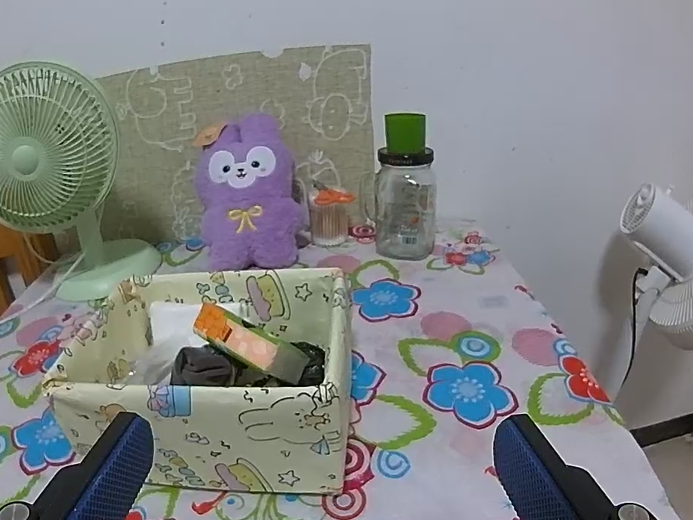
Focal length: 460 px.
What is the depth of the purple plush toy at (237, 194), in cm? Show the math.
Actual size: about 12.6 cm
Edge pixels: (200, 199), (291, 187)
Size in the image = sqrt((291 - 200)^2 + (199 - 187)^2) = 92 px
Distance from the camera = focal length * actual size / size in the image = 460 * 12.6 / 92 = 63.0 cm
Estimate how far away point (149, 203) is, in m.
0.708
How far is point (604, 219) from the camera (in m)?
0.731
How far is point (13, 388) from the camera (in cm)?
40.3
